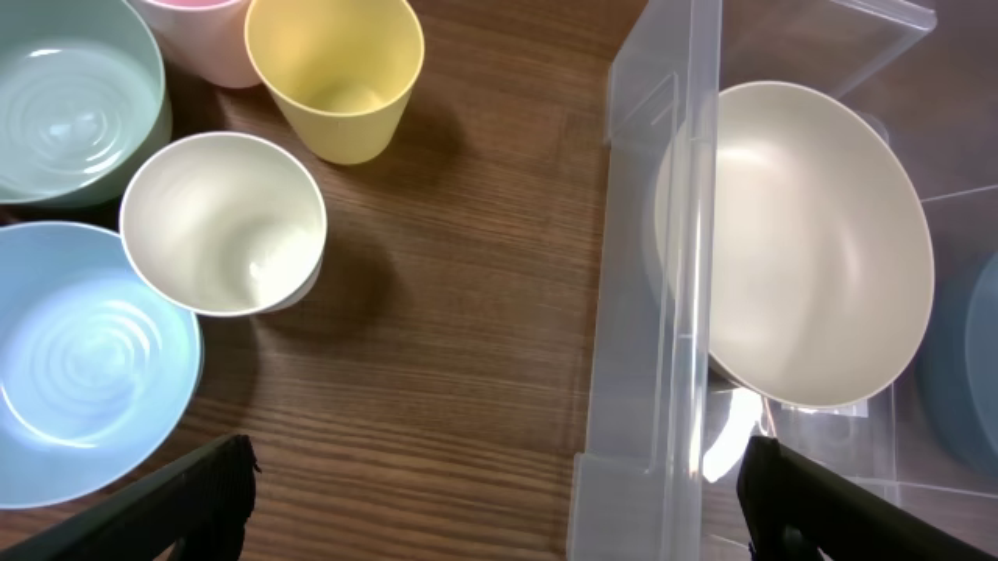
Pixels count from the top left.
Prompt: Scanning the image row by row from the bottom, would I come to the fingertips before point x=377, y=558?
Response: No.

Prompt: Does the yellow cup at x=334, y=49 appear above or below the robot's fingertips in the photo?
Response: The yellow cup at x=334, y=49 appears above the robot's fingertips in the photo.

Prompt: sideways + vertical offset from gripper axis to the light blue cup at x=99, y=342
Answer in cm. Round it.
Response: The in-plane displacement from the gripper axis to the light blue cup at x=99, y=342 amounts to 20 cm left and 7 cm down.

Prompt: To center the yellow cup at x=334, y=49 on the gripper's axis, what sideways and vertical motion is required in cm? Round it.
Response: Aligning the claw with the yellow cup at x=334, y=49 in the end effector's frame takes 9 cm left and 7 cm up.

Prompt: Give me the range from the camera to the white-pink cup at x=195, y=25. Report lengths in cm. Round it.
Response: The scene depth at the white-pink cup at x=195, y=25 is 23 cm.

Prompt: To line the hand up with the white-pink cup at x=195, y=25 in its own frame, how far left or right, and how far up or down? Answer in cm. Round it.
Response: In gripper coordinates, pointing the fingers straight at the white-pink cup at x=195, y=25 calls for a shift of 14 cm left and 8 cm up.

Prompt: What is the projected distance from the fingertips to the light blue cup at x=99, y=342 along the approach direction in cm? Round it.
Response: The fingertips would come level with the light blue cup at x=99, y=342 after a forward move of 14 cm.

